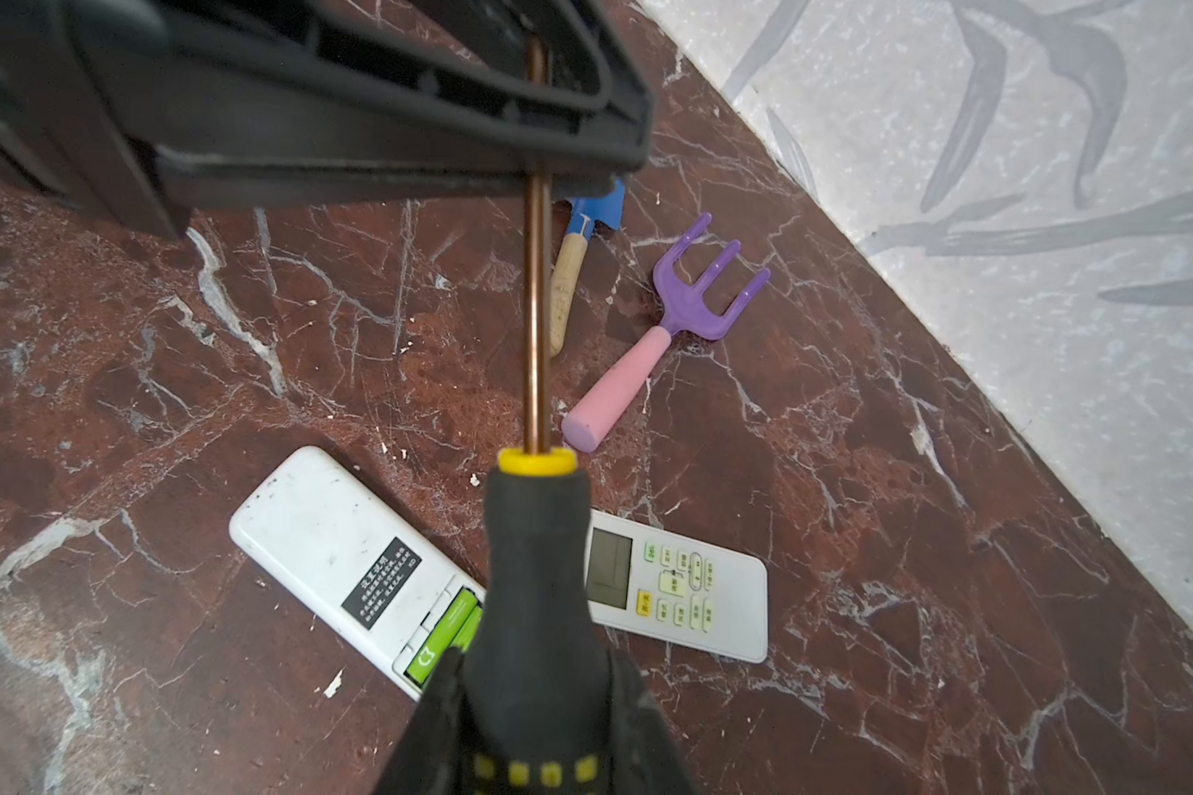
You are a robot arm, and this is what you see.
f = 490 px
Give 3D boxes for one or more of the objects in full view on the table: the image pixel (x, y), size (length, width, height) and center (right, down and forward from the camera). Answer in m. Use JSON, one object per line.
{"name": "purple and pink toy fork", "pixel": [588, 423], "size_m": [0.200, 0.067, 0.025], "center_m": [0.041, -0.037, 0.346]}

